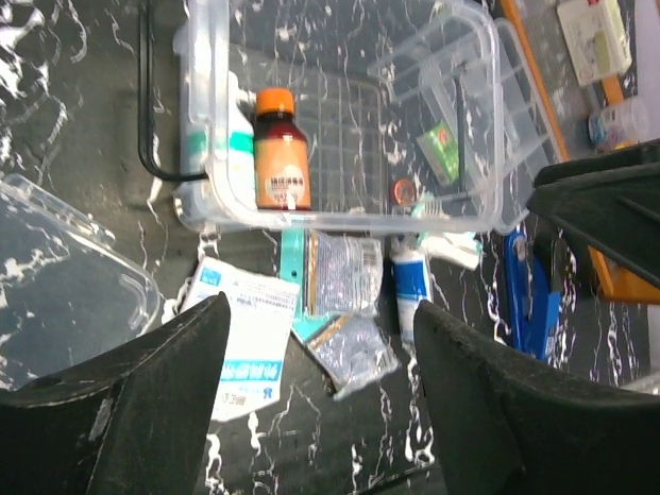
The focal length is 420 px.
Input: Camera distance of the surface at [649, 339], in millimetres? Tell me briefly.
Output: Estimated at 690 millimeters.
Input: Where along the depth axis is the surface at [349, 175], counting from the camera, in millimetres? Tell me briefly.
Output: Approximately 384 millimeters.
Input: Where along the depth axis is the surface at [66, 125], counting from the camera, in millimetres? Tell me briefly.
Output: 269 millimeters or so.
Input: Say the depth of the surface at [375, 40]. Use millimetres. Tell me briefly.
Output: Looks like 406 millimeters.
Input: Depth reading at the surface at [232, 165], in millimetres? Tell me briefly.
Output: 279 millimeters from the camera.
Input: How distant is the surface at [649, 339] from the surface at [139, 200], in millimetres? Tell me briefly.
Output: Somewhere around 799 millimeters.
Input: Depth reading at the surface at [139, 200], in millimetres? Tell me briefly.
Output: It's roughly 291 millimeters from the lens.
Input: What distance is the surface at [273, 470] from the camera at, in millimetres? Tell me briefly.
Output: Roughly 337 millimeters from the viewpoint.
